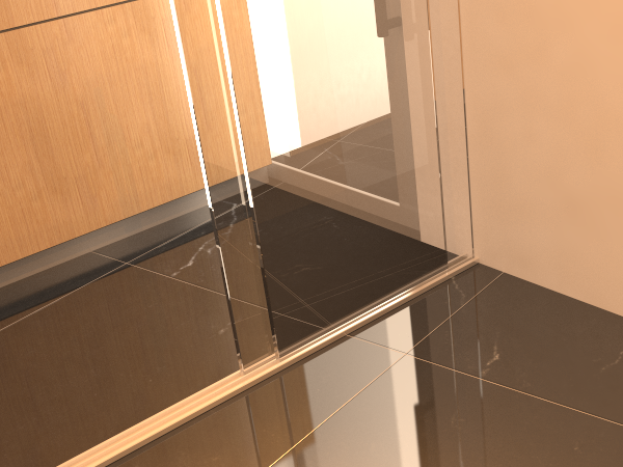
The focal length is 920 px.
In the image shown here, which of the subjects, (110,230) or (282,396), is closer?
(282,396)

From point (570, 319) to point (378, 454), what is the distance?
2.76 feet

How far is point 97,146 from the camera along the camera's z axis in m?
3.60

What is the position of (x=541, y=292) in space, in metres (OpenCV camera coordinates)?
(0.76, 0.19, 3.00)

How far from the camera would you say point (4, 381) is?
9.63 ft

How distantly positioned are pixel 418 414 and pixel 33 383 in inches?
48.3

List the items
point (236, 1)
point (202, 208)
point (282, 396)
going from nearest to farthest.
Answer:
point (236, 1)
point (282, 396)
point (202, 208)

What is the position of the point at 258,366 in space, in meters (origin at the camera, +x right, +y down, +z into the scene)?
(-0.16, 0.40, 2.78)

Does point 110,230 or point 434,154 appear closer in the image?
point 434,154

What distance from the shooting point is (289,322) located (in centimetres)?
277

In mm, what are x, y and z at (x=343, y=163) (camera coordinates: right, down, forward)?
(95, -208, 2738)

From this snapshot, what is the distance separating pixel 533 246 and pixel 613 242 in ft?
1.06

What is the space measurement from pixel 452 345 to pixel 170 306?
3.38ft

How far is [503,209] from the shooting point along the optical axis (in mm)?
3052

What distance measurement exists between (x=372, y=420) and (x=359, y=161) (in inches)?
30.7

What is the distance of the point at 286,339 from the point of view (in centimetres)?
278

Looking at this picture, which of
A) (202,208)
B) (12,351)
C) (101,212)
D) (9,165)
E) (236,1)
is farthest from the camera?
(202,208)

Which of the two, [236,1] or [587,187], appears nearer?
[236,1]

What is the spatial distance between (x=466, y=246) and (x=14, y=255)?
1.69m

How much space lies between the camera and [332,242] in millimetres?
2796

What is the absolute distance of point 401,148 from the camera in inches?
113

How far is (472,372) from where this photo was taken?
2.64m

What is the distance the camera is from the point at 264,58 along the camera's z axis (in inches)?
97.1
